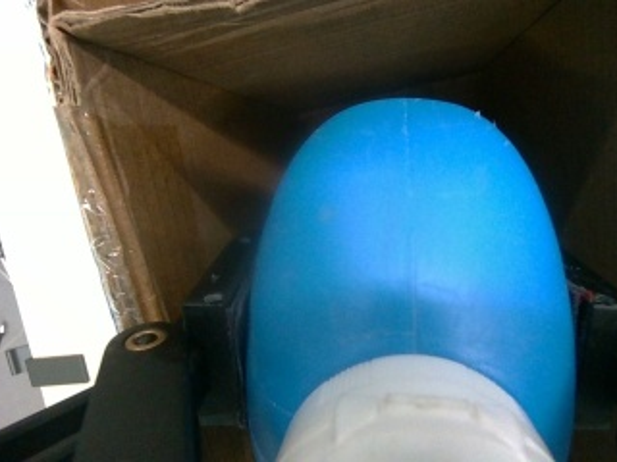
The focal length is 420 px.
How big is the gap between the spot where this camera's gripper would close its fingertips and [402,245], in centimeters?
4.6

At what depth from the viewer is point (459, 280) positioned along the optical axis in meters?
0.064

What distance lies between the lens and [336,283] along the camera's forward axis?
0.222 feet

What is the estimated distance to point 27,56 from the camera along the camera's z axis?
10.67 inches

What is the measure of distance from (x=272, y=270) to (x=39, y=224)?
273mm

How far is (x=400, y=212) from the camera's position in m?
0.069

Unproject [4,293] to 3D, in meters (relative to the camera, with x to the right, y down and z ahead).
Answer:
(-0.750, 0.156, 1.108)

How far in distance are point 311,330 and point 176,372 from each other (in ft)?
0.069

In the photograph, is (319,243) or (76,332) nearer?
(319,243)

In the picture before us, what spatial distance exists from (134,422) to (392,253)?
0.043m

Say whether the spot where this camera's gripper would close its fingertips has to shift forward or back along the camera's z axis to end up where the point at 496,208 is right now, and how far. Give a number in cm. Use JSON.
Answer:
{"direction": "back", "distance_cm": 4.2}

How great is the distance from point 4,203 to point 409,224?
1.022ft

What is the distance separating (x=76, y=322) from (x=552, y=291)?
0.307 m

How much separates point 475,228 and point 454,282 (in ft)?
0.034

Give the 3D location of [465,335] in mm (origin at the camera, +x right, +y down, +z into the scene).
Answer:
(24, 16, 62)

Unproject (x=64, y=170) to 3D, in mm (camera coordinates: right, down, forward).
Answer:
(-153, -38, 279)

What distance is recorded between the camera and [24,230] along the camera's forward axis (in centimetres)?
29.3

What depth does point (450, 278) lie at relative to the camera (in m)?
0.064

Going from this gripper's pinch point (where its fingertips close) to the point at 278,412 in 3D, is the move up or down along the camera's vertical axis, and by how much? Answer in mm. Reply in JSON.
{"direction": "down", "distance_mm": 22}

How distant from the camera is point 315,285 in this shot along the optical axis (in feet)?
0.228

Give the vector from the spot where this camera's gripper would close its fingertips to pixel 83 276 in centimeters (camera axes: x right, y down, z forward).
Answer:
(-16.7, 2.2, 17.8)

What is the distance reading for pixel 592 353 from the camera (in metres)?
0.069

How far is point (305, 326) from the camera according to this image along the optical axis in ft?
0.226

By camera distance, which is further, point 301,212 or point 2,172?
point 2,172
